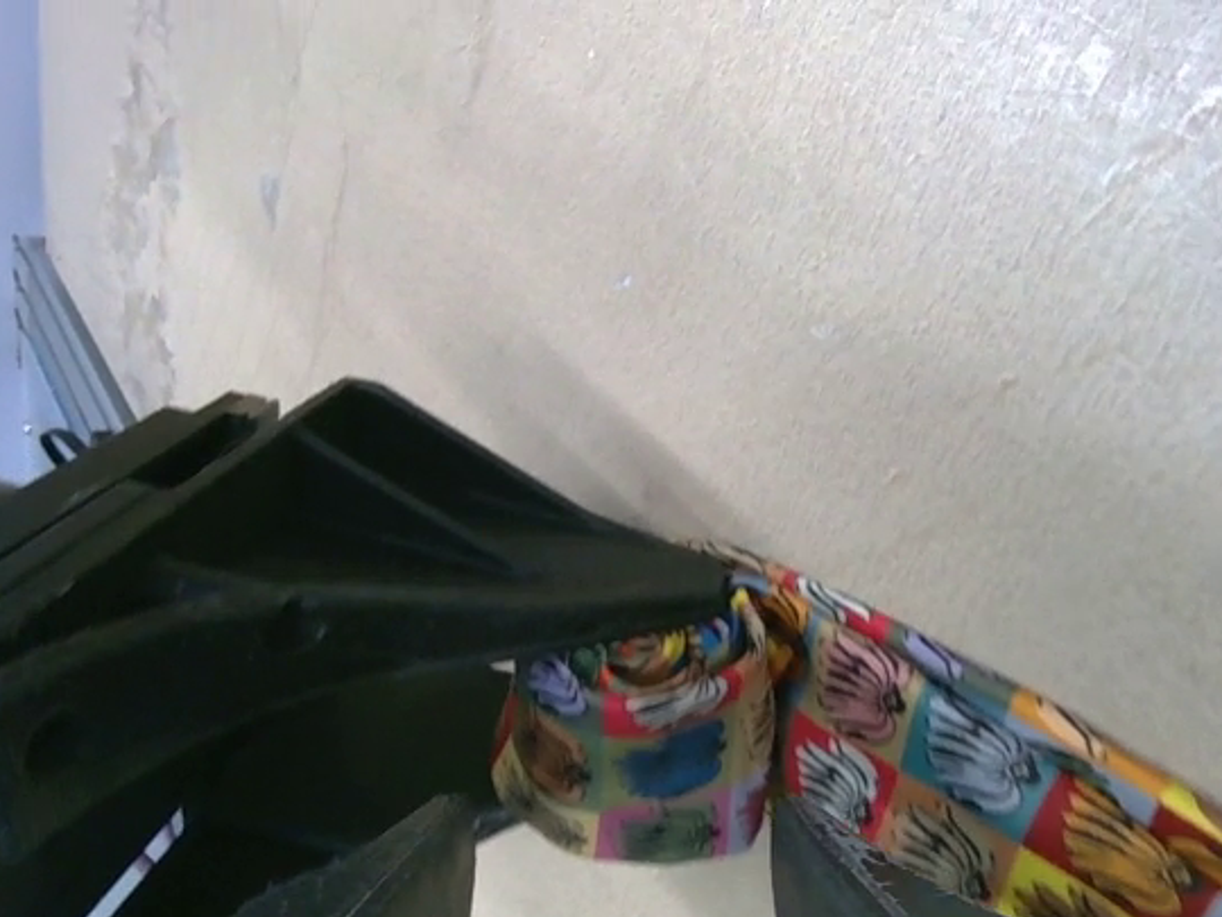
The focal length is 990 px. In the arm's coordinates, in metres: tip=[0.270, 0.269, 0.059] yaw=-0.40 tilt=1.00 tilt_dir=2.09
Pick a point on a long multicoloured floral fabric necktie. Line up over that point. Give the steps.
Long multicoloured floral fabric necktie: pixel (795, 700)
Spot straight below the gripper: (767, 742)
Error right in the image ≈ -0.004 m
Error up in the image ≈ 0.004 m
Image right, in the arm's axes = (cos(yaw), sin(yaw)) = (cos(-0.40), sin(-0.40)) = (0.921, -0.389)
Image up, in the arm's axes = (-sin(yaw), cos(yaw)) = (0.389, 0.921)
Move = error right × image right + error up × image up = -0.004 × (0.921, -0.389) + 0.004 × (0.389, 0.921) = (-0.002, 0.005) m
Goal = tip + move = (0.270, 0.269) + (-0.002, 0.005) = (0.268, 0.274) m
Distance to move = √((-0.002)² + 0.005²) = 0.005 m
Lined up before the move (within 0.02 m)? 0.005 < 0.02, so yes
